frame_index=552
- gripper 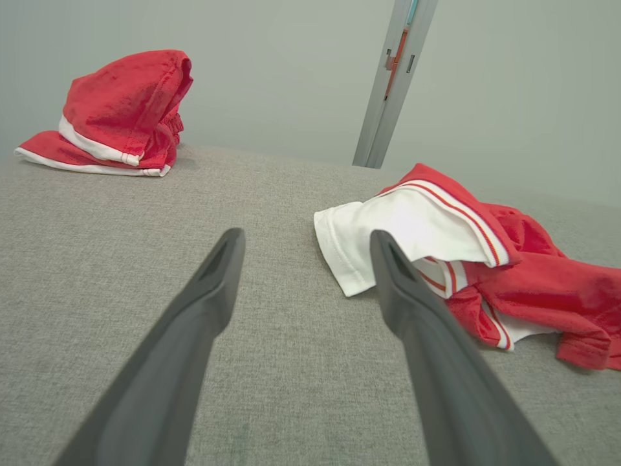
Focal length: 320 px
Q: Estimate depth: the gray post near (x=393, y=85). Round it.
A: 0.67 m.
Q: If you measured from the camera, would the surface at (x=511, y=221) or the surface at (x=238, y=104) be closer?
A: The surface at (x=511, y=221).
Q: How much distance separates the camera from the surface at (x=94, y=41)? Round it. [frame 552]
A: 0.59 m.
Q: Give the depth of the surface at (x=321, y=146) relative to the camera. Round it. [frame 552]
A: 0.75 m.
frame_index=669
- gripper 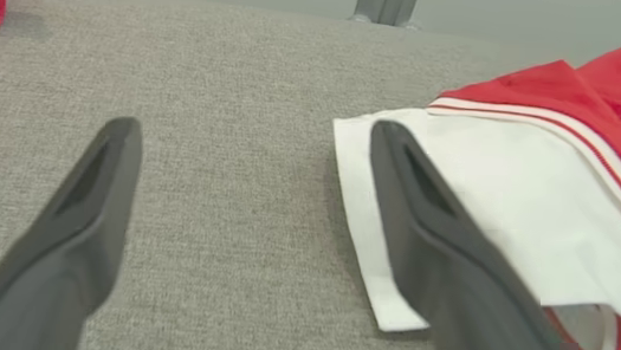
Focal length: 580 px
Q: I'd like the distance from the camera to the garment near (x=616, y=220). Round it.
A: 0.20 m.
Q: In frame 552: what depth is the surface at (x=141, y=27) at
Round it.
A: 0.58 m.
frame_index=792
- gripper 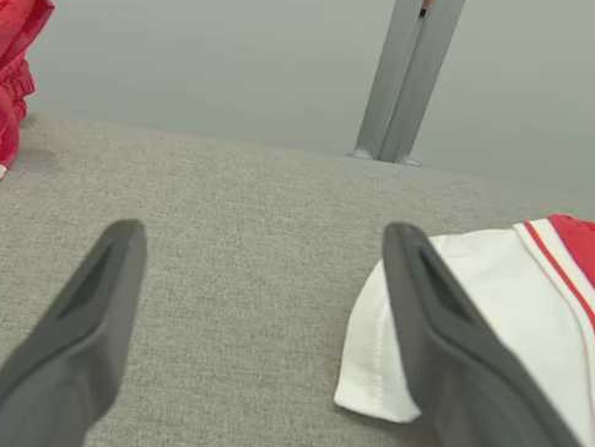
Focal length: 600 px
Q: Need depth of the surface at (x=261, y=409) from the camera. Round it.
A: 0.23 m.
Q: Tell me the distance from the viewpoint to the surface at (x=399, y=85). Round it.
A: 0.74 m.
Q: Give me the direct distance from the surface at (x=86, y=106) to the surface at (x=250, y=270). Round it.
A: 0.51 m.
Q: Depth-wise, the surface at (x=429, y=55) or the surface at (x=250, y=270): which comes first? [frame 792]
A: The surface at (x=250, y=270).
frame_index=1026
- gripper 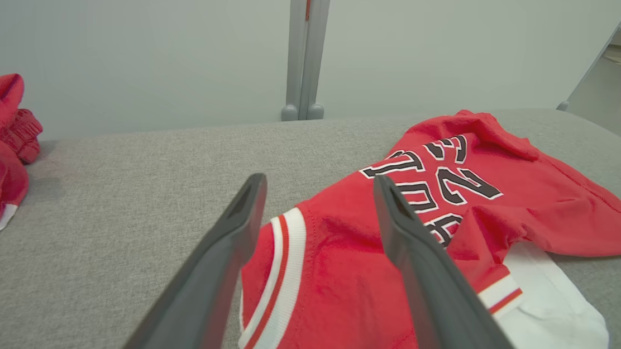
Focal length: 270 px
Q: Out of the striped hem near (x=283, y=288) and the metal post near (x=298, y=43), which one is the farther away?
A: The metal post.
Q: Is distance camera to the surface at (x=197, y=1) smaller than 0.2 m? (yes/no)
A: No.
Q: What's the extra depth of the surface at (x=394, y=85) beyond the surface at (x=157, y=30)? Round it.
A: 0.23 m.
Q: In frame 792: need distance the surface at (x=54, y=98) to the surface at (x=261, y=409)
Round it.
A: 0.60 m.
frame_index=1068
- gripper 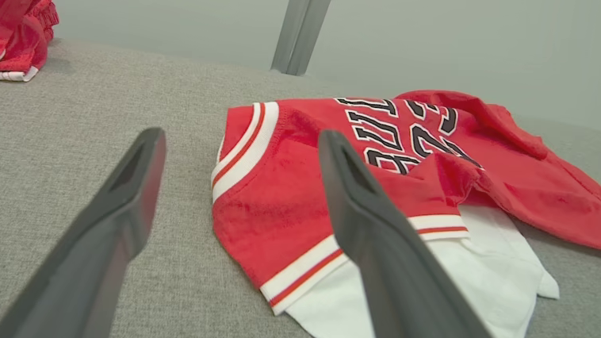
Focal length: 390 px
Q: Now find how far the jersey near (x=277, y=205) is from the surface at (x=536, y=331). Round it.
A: 0.17 m.
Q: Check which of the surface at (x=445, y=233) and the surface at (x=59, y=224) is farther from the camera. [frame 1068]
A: The surface at (x=445, y=233).
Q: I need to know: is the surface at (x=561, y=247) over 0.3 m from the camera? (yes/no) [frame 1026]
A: No.
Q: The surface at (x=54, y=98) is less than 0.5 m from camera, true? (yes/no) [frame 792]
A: No.
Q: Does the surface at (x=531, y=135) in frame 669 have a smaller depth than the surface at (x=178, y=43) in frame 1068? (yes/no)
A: Yes.
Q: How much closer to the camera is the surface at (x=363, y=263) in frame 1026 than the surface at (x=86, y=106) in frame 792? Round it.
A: 0.56 m.
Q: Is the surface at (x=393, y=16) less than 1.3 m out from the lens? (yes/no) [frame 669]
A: Yes.
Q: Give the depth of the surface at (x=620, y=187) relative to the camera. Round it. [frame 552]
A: 0.86 m.
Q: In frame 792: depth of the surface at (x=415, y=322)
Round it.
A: 0.09 m.
